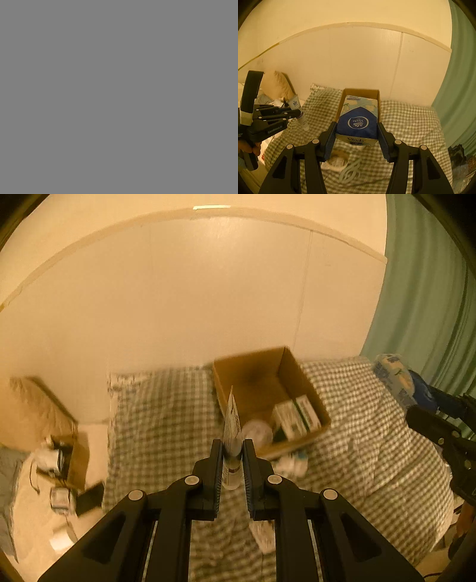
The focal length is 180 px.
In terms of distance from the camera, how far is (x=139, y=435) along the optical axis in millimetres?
368

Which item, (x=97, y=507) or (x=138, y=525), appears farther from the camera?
(x=97, y=507)

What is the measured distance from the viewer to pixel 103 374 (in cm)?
45.8

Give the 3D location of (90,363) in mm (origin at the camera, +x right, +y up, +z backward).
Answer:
(-413, 104, -419)

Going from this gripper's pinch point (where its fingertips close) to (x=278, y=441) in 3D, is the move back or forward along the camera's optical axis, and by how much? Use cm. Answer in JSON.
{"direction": "forward", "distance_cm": 19.0}

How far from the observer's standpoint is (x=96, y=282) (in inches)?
10.82

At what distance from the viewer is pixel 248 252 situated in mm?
310

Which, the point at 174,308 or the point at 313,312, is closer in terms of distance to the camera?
the point at 174,308

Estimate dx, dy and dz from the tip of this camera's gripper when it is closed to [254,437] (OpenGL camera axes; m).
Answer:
(0.043, -0.036, -0.199)

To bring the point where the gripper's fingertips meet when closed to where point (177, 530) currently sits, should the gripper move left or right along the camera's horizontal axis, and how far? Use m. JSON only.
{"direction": "left", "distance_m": 0.018}

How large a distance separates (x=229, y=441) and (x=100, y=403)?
625 mm

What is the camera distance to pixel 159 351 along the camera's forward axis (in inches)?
17.78

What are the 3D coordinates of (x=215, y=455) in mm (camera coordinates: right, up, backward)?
(-9, -32, -98)

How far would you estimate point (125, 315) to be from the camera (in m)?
0.360

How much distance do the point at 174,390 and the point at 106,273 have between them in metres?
0.336

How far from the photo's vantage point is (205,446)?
1.249 feet

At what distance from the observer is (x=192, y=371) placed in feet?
1.531

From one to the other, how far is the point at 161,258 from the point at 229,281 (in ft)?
0.542

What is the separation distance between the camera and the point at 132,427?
378 millimetres

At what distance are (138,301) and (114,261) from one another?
12.5 cm

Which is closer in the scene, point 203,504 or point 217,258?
point 203,504

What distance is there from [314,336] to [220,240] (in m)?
0.385

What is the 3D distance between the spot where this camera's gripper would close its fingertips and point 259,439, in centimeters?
20.8

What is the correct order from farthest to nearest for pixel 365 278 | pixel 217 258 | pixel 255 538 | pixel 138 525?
1. pixel 365 278
2. pixel 217 258
3. pixel 255 538
4. pixel 138 525

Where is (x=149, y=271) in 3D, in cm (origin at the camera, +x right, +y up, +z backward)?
(-17.8, 27.7, -30.0)

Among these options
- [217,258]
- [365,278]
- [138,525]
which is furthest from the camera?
[365,278]

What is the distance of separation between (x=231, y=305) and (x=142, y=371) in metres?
0.305
